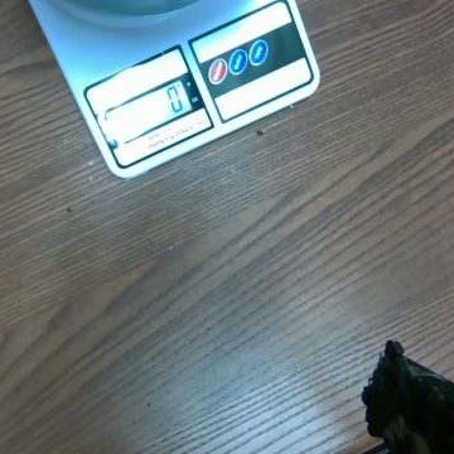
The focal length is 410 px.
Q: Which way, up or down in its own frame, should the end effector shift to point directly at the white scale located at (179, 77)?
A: up
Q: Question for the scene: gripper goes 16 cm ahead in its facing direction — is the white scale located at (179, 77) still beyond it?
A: yes
